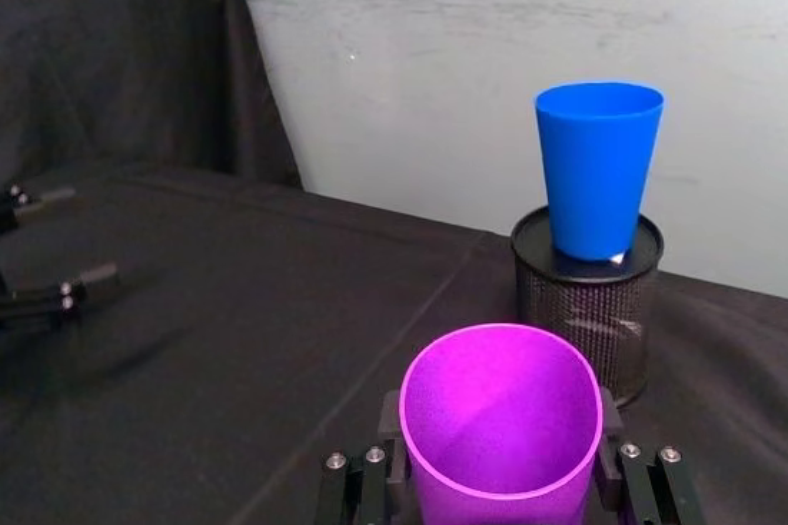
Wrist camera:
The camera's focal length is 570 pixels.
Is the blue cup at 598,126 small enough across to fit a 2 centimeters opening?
No
